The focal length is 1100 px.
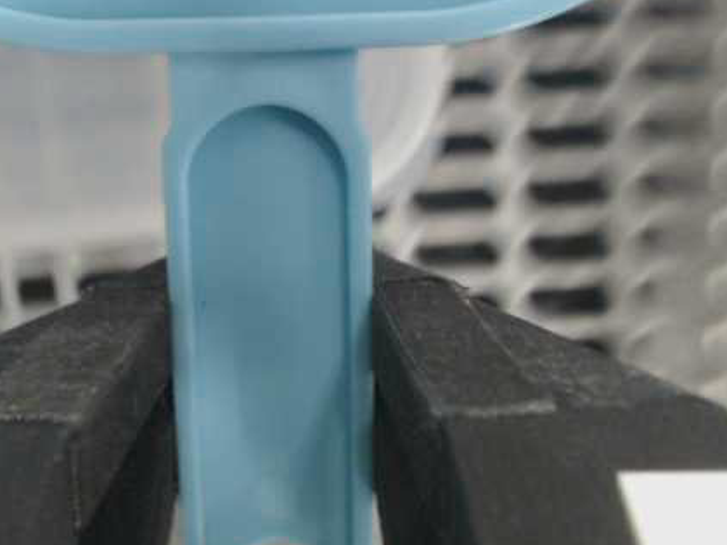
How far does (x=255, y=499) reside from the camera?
132 millimetres

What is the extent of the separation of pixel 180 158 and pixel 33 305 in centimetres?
17.9

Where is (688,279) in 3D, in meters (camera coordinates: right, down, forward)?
(0.086, 0.002, 0.296)

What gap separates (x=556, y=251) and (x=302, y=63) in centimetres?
19.5

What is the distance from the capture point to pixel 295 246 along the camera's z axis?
0.408ft

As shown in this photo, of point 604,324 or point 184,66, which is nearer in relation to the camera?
point 184,66

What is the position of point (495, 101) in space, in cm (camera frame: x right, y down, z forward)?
(3.5, -4.5, 29.1)

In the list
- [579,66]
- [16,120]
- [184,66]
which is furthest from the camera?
[579,66]

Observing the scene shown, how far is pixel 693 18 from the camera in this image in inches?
10.97

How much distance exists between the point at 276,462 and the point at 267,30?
0.167 feet

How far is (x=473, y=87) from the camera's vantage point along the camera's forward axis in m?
0.289

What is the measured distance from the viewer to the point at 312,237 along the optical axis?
0.124 metres

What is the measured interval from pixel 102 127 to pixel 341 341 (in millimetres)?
100

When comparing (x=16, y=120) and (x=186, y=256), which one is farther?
(x=16, y=120)

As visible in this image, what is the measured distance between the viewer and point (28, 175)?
0.210 meters

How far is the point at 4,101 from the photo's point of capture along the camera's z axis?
206 millimetres

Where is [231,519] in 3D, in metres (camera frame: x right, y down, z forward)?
(-0.016, 0.030, 0.132)

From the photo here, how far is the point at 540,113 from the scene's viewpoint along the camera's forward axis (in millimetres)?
294

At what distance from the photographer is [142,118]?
20.8cm

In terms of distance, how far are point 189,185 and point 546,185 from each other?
0.624ft

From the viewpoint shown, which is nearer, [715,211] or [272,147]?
[272,147]

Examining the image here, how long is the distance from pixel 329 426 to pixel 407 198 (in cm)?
16.8

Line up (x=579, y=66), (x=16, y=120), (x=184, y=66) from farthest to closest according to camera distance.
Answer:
(x=579, y=66) → (x=16, y=120) → (x=184, y=66)
